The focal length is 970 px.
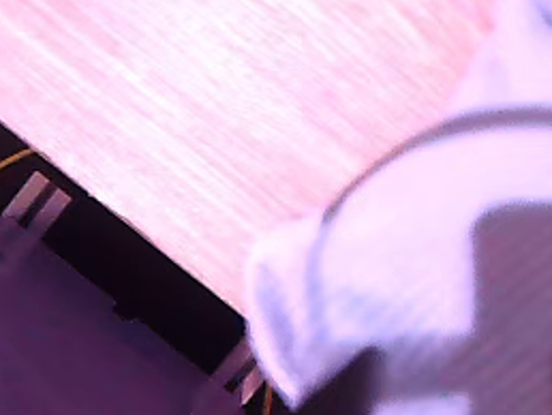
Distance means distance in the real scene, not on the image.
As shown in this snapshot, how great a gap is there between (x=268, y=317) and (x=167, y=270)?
2.193ft

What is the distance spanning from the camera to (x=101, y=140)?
9.66 inches

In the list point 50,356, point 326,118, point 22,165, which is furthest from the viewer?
point 22,165

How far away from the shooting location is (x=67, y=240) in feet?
2.956

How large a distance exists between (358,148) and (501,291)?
4.9 centimetres

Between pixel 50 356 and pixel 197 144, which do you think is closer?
pixel 197 144

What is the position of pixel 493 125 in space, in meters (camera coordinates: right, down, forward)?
(0.049, -0.019, 0.217)

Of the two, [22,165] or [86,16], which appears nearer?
[86,16]

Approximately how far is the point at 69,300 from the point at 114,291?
0.059m

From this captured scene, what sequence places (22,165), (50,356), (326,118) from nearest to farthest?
(326,118), (50,356), (22,165)

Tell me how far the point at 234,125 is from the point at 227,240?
0.028 meters

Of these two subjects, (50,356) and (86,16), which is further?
(50,356)

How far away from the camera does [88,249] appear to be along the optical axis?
89.9 centimetres

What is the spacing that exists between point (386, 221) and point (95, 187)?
7.3cm

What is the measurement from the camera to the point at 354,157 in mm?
233

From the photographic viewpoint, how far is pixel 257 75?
0.769ft

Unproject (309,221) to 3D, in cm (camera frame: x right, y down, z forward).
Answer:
(0.8, 0.3, 23.7)

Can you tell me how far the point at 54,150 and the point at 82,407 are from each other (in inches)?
20.81

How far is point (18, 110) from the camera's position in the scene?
24.8cm

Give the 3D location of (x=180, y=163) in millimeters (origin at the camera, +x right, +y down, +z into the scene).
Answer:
(-23, -11, 242)

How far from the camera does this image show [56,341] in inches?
31.13

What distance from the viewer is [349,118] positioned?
0.231m

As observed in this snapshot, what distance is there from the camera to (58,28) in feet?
0.797
